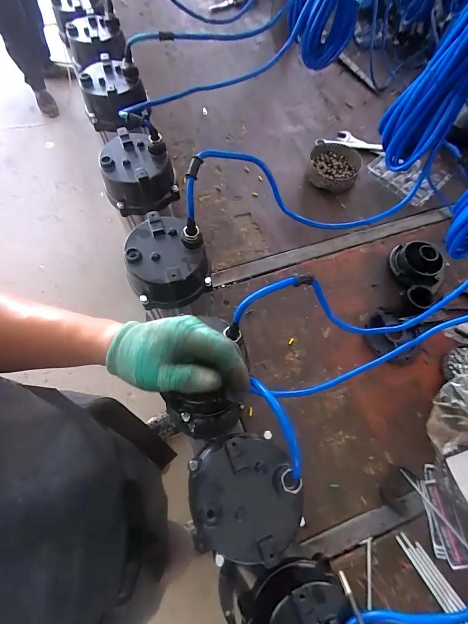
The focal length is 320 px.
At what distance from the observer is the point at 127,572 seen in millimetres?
341

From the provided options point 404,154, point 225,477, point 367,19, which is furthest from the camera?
point 367,19

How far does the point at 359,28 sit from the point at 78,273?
1563mm

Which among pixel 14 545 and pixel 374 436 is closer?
pixel 14 545

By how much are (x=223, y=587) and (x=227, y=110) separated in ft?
3.860

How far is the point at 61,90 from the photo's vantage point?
1849 mm

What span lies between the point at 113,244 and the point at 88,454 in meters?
1.550

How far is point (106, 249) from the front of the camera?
167.3 cm

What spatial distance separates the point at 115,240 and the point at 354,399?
149.4 centimetres

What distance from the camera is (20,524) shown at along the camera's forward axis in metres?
0.210

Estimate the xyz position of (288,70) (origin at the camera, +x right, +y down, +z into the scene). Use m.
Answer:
(0.169, -0.747, 0.982)

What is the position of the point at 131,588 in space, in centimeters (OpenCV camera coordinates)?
(-11.1, 30.1, 34.5)

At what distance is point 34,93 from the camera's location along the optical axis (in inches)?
77.50

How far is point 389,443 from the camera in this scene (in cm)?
57.5

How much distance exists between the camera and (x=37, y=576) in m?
0.216

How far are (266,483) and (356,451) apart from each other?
1.049 feet

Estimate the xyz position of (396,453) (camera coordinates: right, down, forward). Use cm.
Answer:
(29.0, 25.2, 56.6)

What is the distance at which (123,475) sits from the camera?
354 mm

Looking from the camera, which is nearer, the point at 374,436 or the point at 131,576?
the point at 131,576

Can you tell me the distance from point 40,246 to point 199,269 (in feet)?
5.148

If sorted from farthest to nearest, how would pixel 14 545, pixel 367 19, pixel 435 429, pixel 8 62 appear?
pixel 8 62, pixel 367 19, pixel 435 429, pixel 14 545

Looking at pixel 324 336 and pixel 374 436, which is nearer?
pixel 374 436

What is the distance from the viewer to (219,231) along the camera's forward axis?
2.486ft
